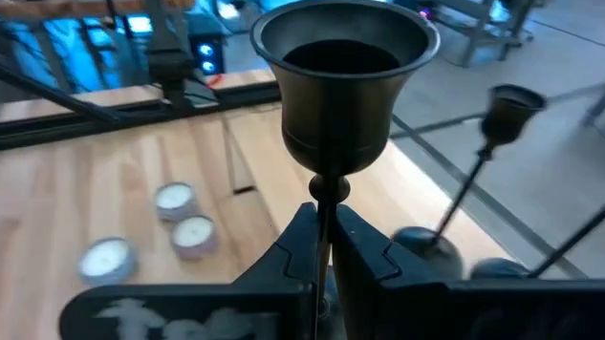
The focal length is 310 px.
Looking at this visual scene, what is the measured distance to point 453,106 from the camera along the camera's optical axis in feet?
8.40

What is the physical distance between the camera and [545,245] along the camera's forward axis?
1.56 meters

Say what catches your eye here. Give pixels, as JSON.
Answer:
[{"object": "cup", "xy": [342, 74]}]

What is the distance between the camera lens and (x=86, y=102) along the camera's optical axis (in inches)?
23.05

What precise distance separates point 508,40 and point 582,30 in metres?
1.34

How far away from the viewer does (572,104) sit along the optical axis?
2.70 meters

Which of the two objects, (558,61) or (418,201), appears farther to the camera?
(558,61)

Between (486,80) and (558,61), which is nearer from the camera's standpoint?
(486,80)

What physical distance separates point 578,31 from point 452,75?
211.1 centimetres

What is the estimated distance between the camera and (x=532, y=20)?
414.2 cm

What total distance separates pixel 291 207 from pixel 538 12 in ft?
17.68

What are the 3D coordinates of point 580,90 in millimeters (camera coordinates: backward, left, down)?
(-2917, -2615, -750)

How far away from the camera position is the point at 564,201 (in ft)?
5.93

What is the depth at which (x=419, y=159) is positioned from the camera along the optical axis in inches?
79.70

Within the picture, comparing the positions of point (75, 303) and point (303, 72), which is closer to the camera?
point (75, 303)

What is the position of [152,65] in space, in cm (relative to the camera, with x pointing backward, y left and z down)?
(-59.0, 28.7, -20.0)

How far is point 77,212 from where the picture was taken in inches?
18.70

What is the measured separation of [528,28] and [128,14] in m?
4.74
